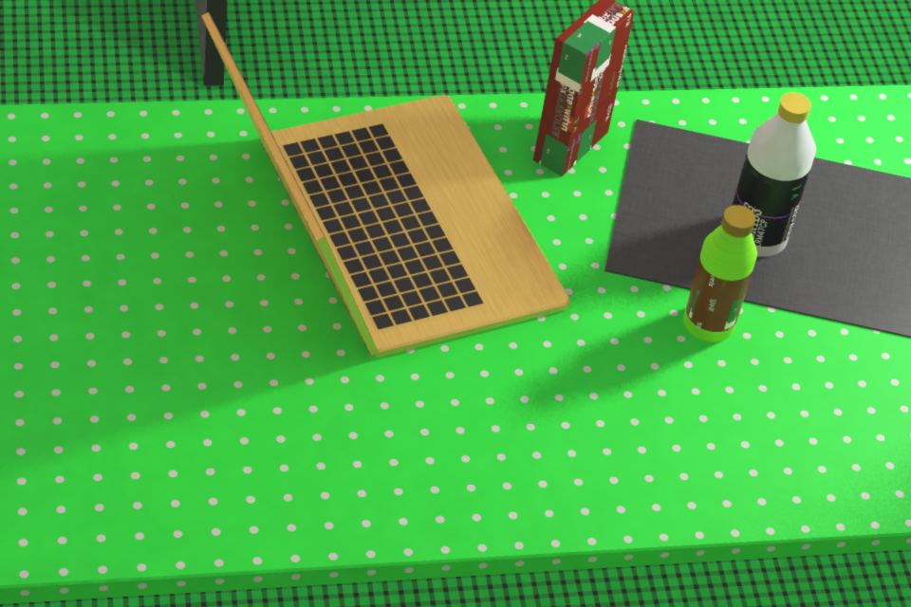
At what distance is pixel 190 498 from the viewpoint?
204.9 centimetres

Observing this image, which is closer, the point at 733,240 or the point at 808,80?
the point at 733,240

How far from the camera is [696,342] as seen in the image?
2241 mm

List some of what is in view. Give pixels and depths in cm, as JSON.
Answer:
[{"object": "box", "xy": [583, 84], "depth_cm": 228.5}]

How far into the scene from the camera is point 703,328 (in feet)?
7.324

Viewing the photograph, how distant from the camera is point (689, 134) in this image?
7.994ft

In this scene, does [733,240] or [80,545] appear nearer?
[80,545]

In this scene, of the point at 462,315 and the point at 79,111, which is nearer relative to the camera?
the point at 462,315

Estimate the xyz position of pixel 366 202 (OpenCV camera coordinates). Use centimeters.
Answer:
(-9.0, -10.2, 230.2)

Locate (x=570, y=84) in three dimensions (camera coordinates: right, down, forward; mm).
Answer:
(116, -219, 2287)

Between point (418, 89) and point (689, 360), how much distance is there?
1519mm

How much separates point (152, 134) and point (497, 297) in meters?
0.409

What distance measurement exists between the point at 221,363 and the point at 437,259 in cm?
24.9

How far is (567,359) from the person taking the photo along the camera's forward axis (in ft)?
7.243

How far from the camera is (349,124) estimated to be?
93.56 inches

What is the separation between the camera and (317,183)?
2313mm

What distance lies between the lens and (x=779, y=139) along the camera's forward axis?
7.295ft

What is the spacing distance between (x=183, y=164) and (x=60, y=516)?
0.457 m
